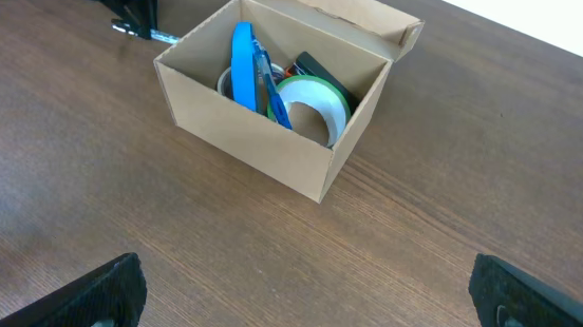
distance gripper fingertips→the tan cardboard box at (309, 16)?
373 millimeters.

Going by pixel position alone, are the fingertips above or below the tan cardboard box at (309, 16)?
Below.

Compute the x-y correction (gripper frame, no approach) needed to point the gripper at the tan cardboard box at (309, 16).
3 millimeters left, then 41 millimeters up.

